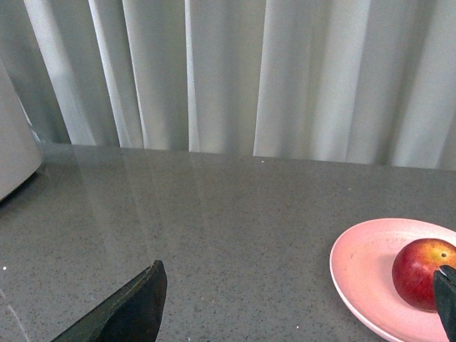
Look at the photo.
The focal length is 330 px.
**Question:** Relative distance to fingertips: is the plate at (363, 252) or the apple at (415, 263) closer?
**Answer:** The apple is nearest.

